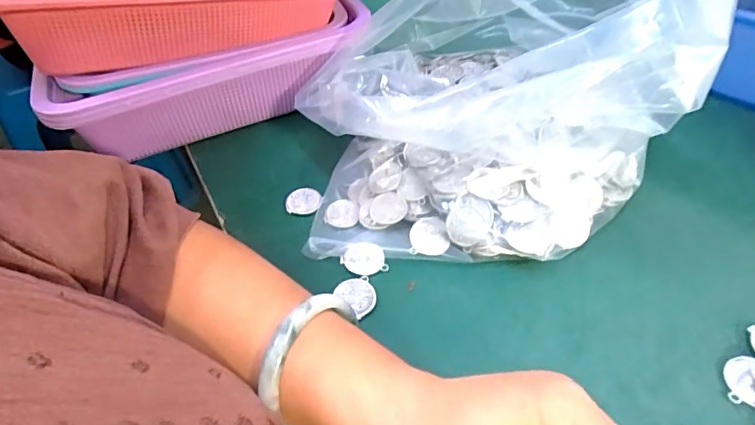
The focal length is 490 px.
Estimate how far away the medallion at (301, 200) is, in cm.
41.1
